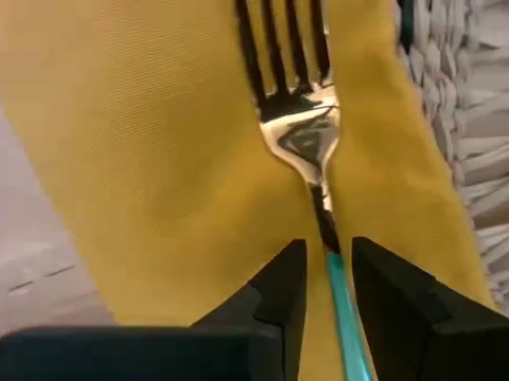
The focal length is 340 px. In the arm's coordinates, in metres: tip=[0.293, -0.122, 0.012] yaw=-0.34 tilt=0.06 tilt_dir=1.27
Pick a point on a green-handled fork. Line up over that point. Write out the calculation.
Green-handled fork: pixel (301, 126)
Spot straight below the gripper: (329, 246)
Gap right in the picture ≈ -0.009 m
Gap up in the picture ≈ 0.039 m
Picture right, in the arm's axes = (cos(yaw), sin(yaw)) = (cos(-0.34), sin(-0.34)) = (0.943, -0.333)
Picture up, in the arm's axes = (-sin(yaw), cos(yaw)) = (0.333, 0.943)
Move = gap right × picture right + gap up × picture up = -0.009 × (0.943, -0.333) + 0.039 × (0.333, 0.943) = (0.005, 0.040) m
New position = tip + move = (0.293, -0.122) + (0.005, 0.040) = (0.298, -0.082) m
Distance to move = √(0.005² + 0.040²) = 0.040 m
Lined up to begin with (within 0.02 m)? 0.040 ≥ 0.02, so no
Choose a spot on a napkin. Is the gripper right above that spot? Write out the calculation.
Napkin: pixel (158, 159)
Spot straight below the gripper: (329, 246)
Gap right in the picture ≈ -0.055 m
Gap up in the picture ≈ 0.029 m
Picture right, in the arm's axes = (cos(yaw), sin(yaw)) = (cos(-0.34), sin(-0.34)) = (0.943, -0.333)
Picture up, in the arm's axes = (-sin(yaw), cos(yaw)) = (0.333, 0.943)
Move = gap right × picture right + gap up × picture up = -0.055 × (0.943, -0.333) + 0.029 × (0.333, 0.943) = (-0.042, 0.046) m
New position = tip + move = (0.293, -0.122) + (-0.042, 0.046) = (0.251, -0.076) m
Distance to move = √((-0.042)² + 0.046²) = 0.062 m
Lined up (within 0.02 m)? 0.062 ≥ 0.02, so no
